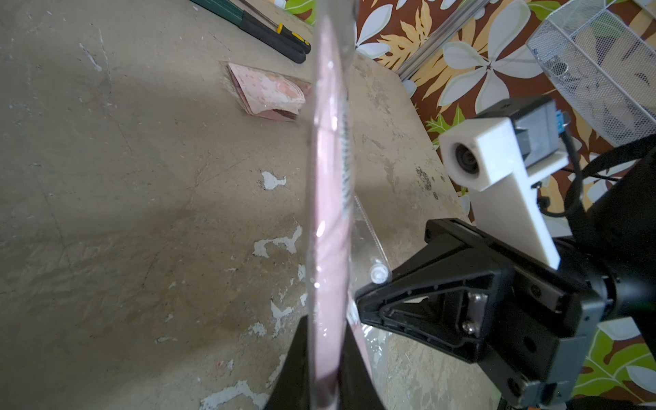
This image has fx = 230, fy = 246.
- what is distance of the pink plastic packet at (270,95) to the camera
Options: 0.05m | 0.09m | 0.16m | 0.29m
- 0.29m
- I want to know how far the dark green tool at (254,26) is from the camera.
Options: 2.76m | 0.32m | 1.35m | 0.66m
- 0.32m
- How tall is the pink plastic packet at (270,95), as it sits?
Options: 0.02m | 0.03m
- 0.02m
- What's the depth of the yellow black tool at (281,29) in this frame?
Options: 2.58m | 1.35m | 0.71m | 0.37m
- 0.37m
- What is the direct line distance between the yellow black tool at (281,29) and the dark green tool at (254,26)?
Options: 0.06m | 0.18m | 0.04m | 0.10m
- 0.06m
